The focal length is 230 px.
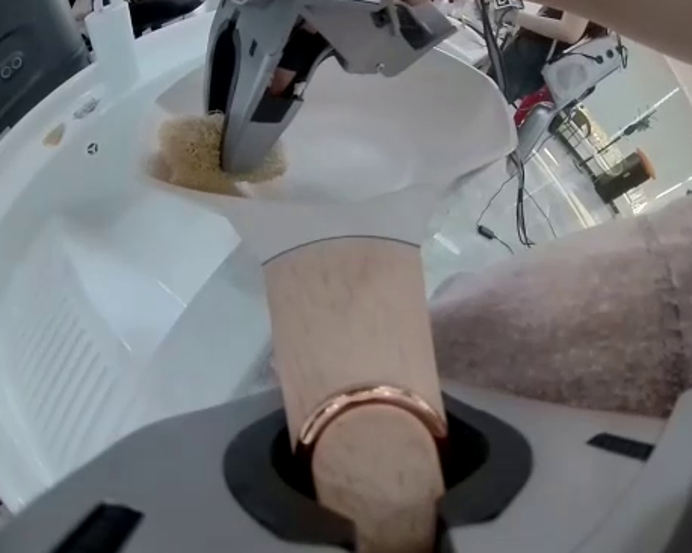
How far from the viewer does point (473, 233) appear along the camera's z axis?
4.420 ft

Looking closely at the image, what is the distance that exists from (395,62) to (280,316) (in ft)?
0.531

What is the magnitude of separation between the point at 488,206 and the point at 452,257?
25.57 inches

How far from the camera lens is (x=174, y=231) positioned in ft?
0.991

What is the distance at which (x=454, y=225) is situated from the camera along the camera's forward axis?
131.9 cm

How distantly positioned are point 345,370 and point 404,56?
0.175m

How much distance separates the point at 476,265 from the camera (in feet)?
4.203

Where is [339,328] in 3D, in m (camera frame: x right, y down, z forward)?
(-0.002, 0.016, 0.068)

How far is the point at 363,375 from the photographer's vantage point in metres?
0.064

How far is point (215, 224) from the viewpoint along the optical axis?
12.60 inches

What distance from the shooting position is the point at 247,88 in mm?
88

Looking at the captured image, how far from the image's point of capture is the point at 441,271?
1203mm

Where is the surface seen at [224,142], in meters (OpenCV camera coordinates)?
(-0.079, -0.082, 0.124)

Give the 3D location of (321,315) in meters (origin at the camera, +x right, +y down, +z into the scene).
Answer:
(-0.008, 0.012, 0.070)

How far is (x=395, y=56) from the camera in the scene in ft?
0.342

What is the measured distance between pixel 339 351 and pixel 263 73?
116 millimetres
